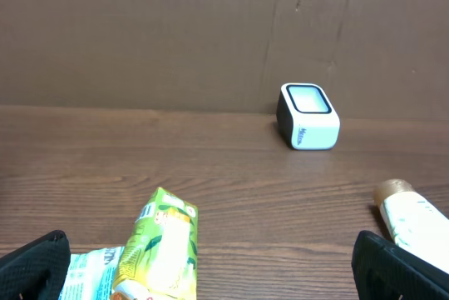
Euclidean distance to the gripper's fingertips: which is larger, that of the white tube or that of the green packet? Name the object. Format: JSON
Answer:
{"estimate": "white tube"}
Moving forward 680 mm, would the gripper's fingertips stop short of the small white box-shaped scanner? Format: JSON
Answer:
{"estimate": false}
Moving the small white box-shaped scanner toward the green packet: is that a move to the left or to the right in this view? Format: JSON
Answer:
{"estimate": "left"}
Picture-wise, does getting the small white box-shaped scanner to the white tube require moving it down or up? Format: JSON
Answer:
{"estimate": "down"}
